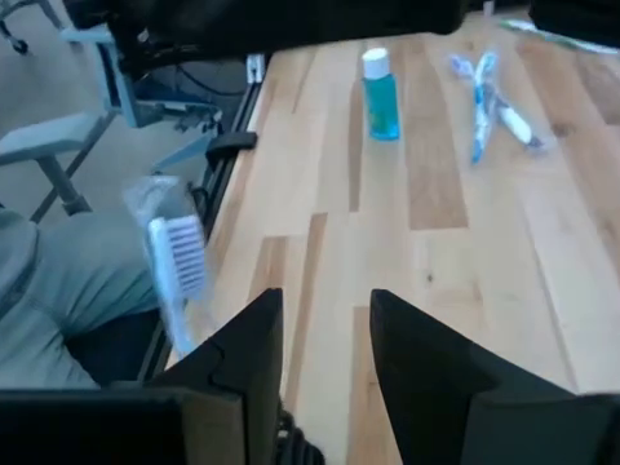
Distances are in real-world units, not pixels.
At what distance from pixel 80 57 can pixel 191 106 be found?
2581 millimetres

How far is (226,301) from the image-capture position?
13.55 inches

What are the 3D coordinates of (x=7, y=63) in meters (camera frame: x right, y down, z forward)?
(-2.733, -1.522, 3.621)

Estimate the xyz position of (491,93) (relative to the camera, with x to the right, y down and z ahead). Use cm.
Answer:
(18.6, -14.3, 44.2)

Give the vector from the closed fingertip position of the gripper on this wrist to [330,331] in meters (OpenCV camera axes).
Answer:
(0.010, 0.053, 0.198)

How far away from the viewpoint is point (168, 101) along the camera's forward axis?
1393 mm

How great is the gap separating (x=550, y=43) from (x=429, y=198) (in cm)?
28.8

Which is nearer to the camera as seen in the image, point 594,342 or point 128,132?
point 594,342

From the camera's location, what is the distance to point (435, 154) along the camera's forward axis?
415 millimetres

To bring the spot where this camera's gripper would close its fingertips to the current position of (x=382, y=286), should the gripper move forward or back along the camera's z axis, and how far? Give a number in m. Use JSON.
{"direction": "forward", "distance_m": 0.217}

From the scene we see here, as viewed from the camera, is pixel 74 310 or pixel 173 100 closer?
pixel 74 310

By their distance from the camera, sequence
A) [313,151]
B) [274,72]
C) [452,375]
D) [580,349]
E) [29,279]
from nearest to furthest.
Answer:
[452,375] → [580,349] → [313,151] → [274,72] → [29,279]

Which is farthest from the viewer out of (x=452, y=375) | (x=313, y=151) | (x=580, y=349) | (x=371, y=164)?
(x=313, y=151)

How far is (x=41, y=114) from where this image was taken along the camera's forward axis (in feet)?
8.874

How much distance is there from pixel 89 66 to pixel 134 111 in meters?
2.192

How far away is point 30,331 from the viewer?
2.010ft

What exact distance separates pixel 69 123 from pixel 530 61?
0.750m

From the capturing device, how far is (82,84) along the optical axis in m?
2.910

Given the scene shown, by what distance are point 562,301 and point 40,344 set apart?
68.2 centimetres

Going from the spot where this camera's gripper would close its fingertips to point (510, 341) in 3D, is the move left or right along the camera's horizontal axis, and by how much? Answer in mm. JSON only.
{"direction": "right", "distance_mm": 126}

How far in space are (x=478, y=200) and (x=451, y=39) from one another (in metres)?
0.304

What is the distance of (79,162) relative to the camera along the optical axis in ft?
7.328

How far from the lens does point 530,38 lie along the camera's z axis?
1.715ft

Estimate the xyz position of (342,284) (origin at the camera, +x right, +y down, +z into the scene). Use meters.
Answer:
(0.026, 0.041, 0.334)

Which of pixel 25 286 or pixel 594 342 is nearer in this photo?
pixel 594 342

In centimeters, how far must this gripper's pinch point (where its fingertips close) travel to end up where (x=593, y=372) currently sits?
22.9

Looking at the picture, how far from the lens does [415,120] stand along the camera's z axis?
0.459 m
